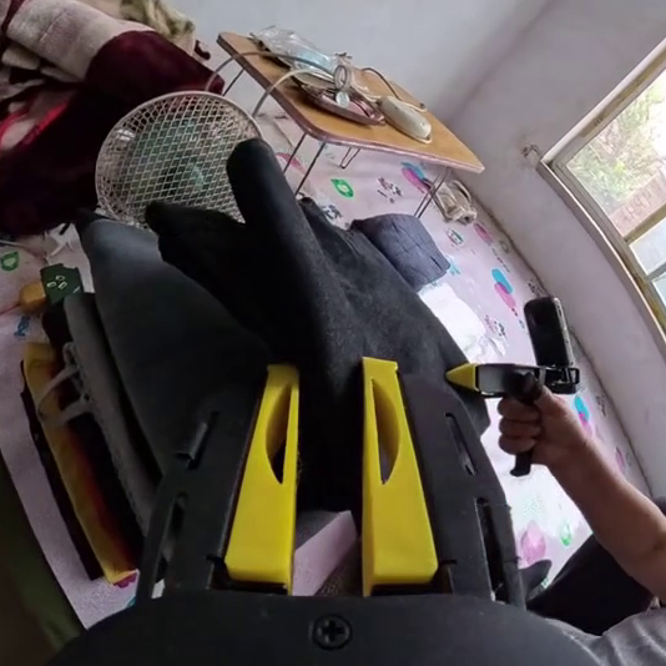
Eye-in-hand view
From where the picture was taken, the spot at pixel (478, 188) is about 250cm away.
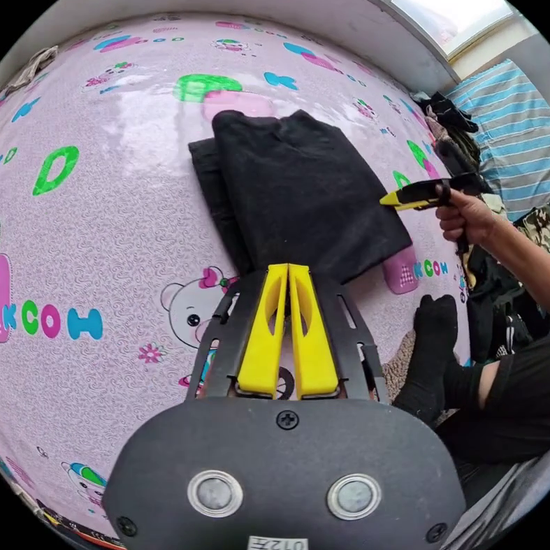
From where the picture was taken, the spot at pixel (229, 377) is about 7cm away.
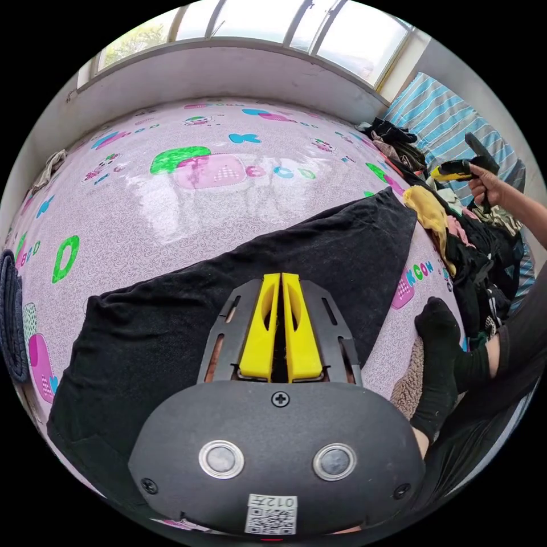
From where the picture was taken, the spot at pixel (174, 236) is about 18cm away.
